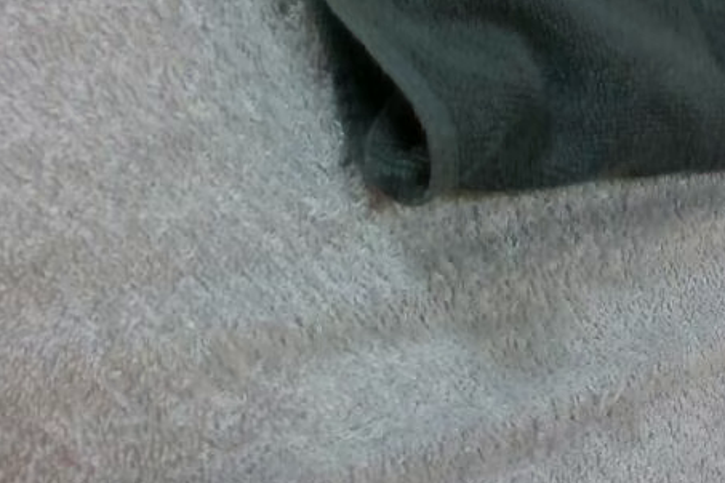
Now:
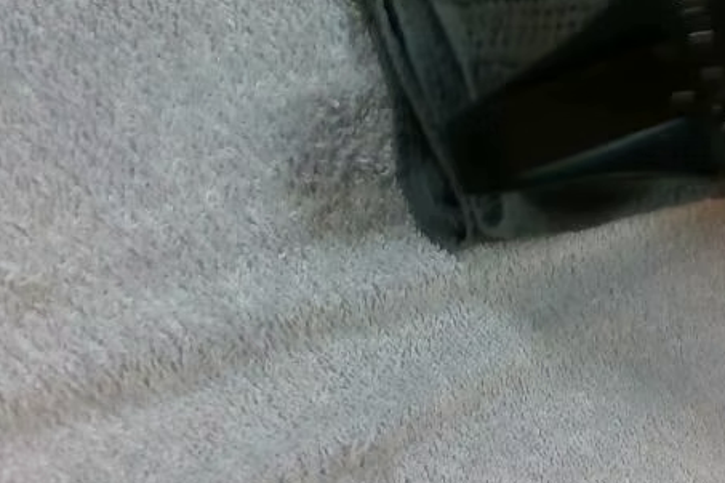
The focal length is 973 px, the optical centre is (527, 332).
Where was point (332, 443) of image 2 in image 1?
[583, 391]
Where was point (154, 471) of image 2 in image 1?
[424, 401]
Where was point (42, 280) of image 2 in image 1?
[338, 217]
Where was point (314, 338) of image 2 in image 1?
[572, 287]
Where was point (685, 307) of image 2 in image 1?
out of view
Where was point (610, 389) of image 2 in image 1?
out of view
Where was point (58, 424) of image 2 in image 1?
[345, 350]
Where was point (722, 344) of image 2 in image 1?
out of view
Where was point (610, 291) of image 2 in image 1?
out of view
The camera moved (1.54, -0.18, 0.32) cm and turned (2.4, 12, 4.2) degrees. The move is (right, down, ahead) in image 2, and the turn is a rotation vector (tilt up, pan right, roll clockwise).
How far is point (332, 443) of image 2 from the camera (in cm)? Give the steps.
Match in image 1: (583, 391)
Lens distortion: small
Without the rotation = (583, 391) rotated by (-2.4, -12, -4.2) degrees = (384, 436)
Disparity in x = 384 - 332 = 52 px
Pixels from centre = 384 - 527 = -143 px
Depth = (focal length × move right - pixels from centre × move ahead) / disparity = (973 × 1.54 - (-143) × 0.32) / 52 = (1498.42 - (-45.76)) / 52 = 1544.18 / 52 = 29.7 cm
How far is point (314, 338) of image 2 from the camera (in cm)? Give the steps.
Match in image 1: (572, 287)
Lens distortion: small
Without the rotation = (572, 287) rotated by (-2.4, -12, -4.2) degrees = (365, 332)
Disparity in x = 365 - 314 = 51 px
Pixels from centre = 365 - 527 = -162 px
Depth = (focal length × move right - pixels from centre × move ahead) / disparity = (973 × 1.54 - (-162) × 0.32) / 51 = (1498.42 - (-51.84)) / 51 = 1550.26 / 51 = 30.4 cm
